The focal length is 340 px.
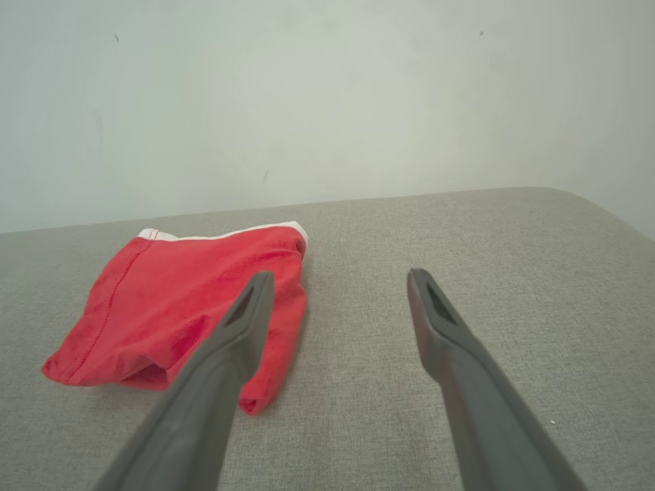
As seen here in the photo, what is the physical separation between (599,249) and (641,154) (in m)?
0.44

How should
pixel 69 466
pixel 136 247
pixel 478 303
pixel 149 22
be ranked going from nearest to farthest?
pixel 69 466 < pixel 478 303 < pixel 136 247 < pixel 149 22

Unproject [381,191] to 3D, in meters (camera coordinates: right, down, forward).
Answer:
(0.106, -0.105, 0.651)

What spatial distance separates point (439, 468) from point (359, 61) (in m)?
0.57

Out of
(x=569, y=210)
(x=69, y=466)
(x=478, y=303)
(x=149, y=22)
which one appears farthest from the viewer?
(x=149, y=22)

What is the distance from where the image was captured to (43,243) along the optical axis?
0.46 metres

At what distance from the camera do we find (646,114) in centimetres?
54.5

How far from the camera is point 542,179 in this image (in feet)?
2.02

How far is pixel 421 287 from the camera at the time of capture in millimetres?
98

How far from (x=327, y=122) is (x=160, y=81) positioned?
0.929 feet

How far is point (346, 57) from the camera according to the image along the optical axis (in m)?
0.56

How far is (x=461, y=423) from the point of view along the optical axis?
65 millimetres

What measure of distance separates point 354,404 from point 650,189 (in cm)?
77.4

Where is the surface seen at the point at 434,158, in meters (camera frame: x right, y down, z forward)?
(0.200, -0.162, 0.617)

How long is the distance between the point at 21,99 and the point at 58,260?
0.41 m

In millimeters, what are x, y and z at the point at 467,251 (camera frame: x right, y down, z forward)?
(142, 5, 328)

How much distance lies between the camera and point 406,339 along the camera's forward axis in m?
0.24

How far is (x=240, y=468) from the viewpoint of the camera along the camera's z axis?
18.4cm

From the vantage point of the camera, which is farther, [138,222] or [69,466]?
[138,222]

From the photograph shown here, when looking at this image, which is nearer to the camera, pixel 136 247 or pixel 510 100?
pixel 136 247

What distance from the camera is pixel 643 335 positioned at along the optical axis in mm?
219

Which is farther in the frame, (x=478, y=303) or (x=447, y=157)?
(x=447, y=157)

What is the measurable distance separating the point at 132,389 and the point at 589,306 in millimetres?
354
